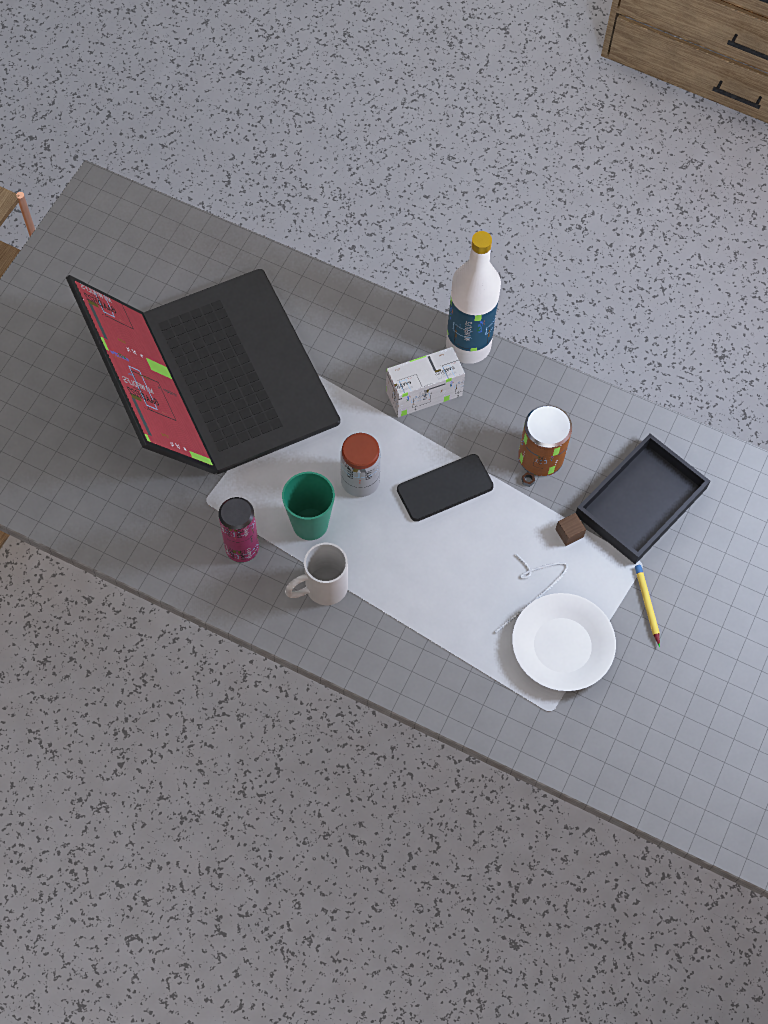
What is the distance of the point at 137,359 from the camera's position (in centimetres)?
239.9

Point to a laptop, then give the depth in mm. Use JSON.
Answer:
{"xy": [210, 372], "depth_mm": 2492}

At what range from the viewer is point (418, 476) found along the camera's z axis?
2.425 m

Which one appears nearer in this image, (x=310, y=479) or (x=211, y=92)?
(x=310, y=479)

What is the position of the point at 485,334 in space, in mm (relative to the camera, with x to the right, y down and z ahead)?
(164, -286, 2452)

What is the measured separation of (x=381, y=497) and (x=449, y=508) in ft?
0.359

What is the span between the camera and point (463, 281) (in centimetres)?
234.1

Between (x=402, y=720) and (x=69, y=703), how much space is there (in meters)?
1.159

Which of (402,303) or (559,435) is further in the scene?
(402,303)

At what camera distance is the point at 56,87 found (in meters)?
3.887

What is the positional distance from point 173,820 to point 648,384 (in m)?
1.469

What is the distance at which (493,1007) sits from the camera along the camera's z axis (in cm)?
296.3

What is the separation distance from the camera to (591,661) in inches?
90.56

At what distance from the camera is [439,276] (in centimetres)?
366.6

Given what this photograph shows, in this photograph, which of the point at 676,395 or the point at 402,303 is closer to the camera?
the point at 402,303

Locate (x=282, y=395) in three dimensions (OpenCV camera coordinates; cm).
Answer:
(-16.5, -19.0, 247.7)

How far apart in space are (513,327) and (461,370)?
3.970 ft

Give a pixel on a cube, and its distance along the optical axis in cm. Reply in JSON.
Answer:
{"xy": [570, 529], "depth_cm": 236.3}

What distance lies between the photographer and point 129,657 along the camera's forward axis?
127.96 inches
